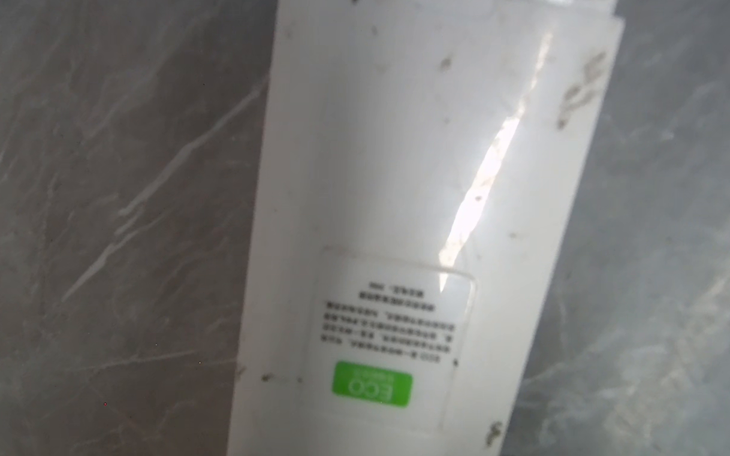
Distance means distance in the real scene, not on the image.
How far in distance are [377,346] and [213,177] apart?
6.5 cm

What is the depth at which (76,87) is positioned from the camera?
0.12 m

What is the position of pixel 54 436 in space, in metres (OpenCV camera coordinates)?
(-0.117, 0.074, 0.142)

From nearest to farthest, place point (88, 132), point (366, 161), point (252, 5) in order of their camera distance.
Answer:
point (366, 161)
point (252, 5)
point (88, 132)

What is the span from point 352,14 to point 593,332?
0.07 m

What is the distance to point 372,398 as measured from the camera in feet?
0.25

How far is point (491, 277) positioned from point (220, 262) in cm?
7.4

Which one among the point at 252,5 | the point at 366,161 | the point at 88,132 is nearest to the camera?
the point at 366,161

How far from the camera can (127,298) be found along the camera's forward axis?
0.12 meters

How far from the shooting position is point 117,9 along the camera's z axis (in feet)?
0.38

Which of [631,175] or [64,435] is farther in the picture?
[64,435]

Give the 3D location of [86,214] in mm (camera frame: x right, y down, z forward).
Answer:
(-89, -4, 126)

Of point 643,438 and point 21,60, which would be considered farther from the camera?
point 21,60

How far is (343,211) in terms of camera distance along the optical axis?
2.82 inches

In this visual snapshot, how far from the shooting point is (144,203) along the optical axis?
0.12 metres

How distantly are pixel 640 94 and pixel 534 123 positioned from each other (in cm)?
2.6

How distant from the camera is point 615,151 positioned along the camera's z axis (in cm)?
8.0

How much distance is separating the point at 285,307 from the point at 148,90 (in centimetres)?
7.7

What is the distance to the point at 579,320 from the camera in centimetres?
8.4

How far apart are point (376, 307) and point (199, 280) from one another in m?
0.06

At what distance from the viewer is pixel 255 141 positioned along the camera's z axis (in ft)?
0.34

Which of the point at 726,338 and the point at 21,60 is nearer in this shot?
the point at 726,338

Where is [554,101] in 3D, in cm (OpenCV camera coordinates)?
(3.1, -1.9, 6.8)
